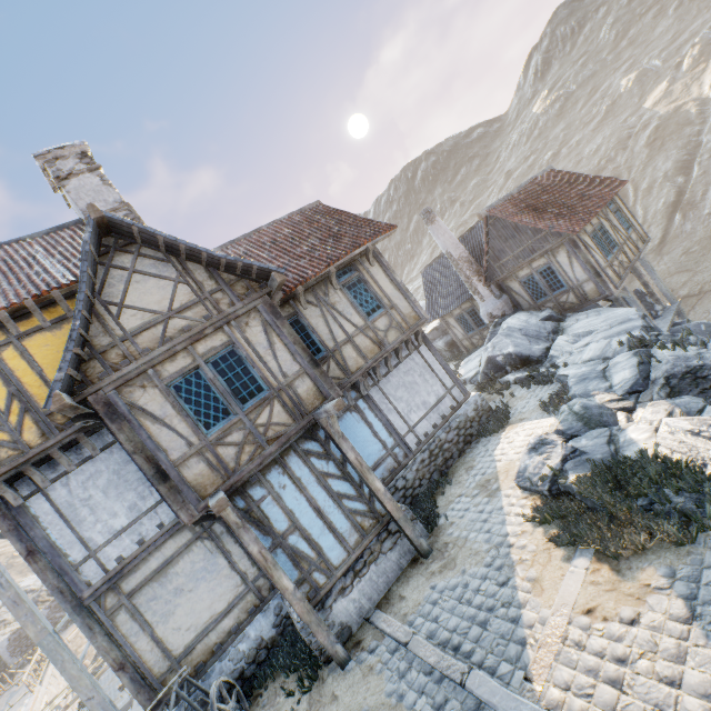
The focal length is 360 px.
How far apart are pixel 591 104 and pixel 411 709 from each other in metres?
85.5

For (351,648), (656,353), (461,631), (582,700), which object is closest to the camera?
(582,700)

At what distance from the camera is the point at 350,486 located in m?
8.23

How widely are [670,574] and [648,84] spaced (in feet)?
239

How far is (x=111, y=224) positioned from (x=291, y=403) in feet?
17.1

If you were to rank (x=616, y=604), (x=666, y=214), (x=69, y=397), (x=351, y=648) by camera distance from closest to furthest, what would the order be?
(x=616, y=604) → (x=69, y=397) → (x=351, y=648) → (x=666, y=214)

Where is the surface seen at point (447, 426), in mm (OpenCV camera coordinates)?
(2912, 2242, 11297)

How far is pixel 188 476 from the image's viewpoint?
22.7ft

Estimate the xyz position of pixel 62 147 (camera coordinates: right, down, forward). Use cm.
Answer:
(-868, -618, 1055)

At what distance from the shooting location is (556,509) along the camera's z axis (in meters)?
6.44

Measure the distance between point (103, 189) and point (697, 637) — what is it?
1558cm

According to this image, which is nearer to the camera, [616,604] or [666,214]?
[616,604]

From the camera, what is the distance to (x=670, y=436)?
5.92 m

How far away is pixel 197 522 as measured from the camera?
712 cm

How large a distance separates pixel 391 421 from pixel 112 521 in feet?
24.1

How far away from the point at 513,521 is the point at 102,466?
917cm

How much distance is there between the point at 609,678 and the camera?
402cm

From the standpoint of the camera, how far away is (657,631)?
4.11 meters

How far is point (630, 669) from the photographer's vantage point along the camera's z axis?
13.0ft

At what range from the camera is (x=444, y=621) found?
6160 millimetres

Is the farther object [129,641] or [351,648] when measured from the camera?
[129,641]

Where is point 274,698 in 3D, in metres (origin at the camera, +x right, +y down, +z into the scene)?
(-1.65, 7.03, 7.29)
